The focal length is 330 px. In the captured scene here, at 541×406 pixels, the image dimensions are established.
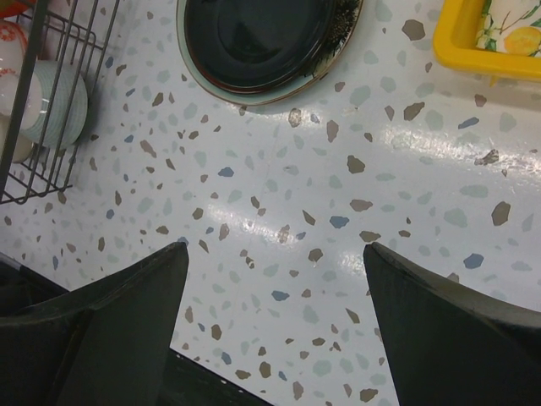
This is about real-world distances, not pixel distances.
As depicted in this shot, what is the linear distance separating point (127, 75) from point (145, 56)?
3.6cm

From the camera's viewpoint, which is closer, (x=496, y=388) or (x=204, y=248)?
(x=496, y=388)

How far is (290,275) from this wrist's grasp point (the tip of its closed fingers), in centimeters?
20.7

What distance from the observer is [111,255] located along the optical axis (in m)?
0.445

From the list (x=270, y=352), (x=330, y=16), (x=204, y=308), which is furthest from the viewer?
(x=204, y=308)

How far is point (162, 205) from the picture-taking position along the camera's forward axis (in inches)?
16.01

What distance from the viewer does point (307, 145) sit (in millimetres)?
333

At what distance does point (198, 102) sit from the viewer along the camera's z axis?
37.8cm

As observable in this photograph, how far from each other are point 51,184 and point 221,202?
251 mm

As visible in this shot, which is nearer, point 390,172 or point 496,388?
point 496,388

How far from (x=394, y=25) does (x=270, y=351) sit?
34.7cm

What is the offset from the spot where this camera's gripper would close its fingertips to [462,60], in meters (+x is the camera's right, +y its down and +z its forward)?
(0.128, -0.119, 0.075)

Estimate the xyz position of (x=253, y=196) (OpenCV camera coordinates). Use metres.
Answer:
(-0.026, -0.012, 0.359)

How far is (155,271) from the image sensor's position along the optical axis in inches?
4.31

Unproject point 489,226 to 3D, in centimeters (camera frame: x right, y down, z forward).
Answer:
(17.9, 1.5, 27.9)

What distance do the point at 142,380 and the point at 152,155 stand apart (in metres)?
0.347

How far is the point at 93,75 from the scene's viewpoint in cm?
43.6

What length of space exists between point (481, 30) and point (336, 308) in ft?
0.885

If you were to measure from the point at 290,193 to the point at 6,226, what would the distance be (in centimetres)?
49.0

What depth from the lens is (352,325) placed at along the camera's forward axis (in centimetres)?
32.8

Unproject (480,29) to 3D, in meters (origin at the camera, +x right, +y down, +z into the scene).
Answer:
(0.157, -0.138, 0.254)

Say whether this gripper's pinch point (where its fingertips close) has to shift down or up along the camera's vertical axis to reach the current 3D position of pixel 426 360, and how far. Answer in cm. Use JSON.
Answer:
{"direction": "down", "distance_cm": 2.2}

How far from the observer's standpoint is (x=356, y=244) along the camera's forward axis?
32.2 centimetres

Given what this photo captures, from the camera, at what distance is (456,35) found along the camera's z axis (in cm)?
23.1

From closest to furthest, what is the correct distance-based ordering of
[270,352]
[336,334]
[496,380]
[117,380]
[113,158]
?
1. [496,380]
2. [117,380]
3. [336,334]
4. [270,352]
5. [113,158]

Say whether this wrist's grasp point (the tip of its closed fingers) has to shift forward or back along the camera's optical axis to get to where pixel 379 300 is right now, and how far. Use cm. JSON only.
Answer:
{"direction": "back", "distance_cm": 2.2}

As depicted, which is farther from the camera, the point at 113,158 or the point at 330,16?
the point at 113,158
